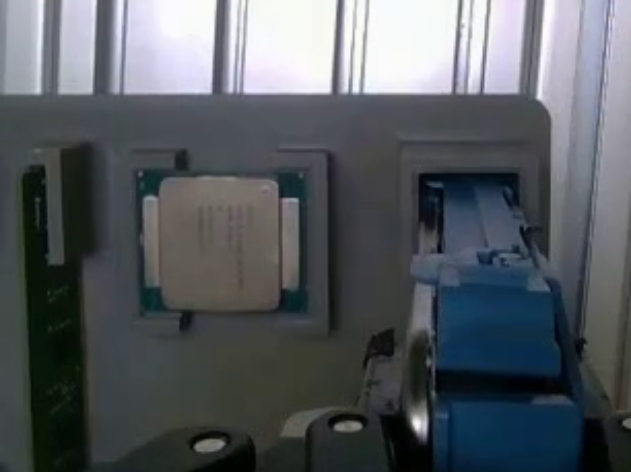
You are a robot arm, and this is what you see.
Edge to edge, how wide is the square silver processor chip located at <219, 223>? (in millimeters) 39 mm
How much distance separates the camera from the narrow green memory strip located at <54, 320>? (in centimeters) 25.7 cm
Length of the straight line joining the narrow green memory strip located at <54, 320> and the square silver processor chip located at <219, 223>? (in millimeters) 62 mm
